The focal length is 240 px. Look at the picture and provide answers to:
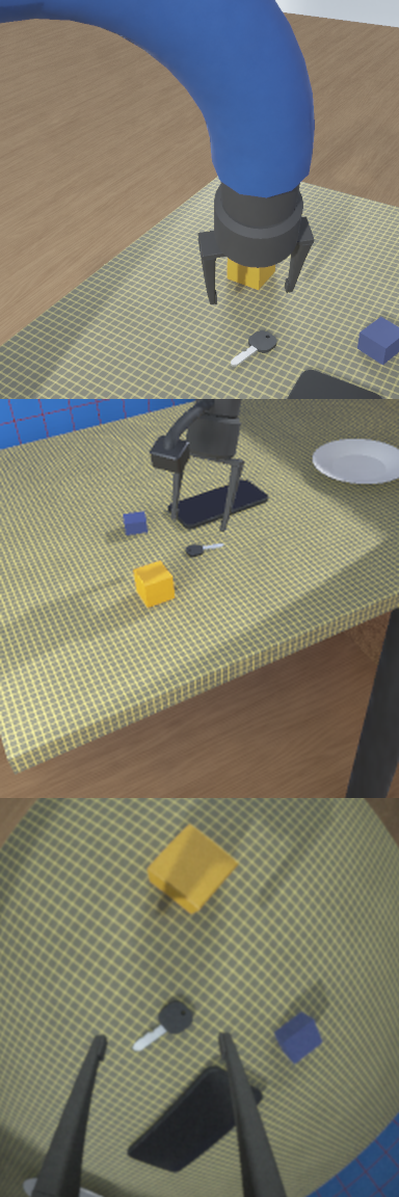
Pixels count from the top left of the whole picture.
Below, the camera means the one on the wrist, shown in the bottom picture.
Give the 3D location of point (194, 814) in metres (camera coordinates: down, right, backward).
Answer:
(-0.135, 0.000, -0.139)

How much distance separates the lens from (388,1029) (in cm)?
23.2

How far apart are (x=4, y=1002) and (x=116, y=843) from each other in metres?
0.158

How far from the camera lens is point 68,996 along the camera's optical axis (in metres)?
0.162

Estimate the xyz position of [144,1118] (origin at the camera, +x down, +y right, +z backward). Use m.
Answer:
(0.117, -0.051, -0.204)

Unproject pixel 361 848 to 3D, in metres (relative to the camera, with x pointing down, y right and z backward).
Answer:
(-0.144, 0.165, -0.165)

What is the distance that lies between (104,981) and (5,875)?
0.411 feet

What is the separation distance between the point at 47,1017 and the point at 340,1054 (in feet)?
0.943

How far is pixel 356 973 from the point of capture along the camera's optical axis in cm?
19.9

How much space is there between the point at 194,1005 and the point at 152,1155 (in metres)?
0.172

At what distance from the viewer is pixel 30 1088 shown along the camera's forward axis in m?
0.177

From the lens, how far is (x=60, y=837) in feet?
0.414

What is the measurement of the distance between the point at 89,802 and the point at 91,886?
0.237ft

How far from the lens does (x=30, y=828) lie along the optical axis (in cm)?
11.8

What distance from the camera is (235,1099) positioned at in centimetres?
9.6

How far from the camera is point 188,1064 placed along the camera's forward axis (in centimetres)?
19.4

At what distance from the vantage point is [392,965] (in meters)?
0.206
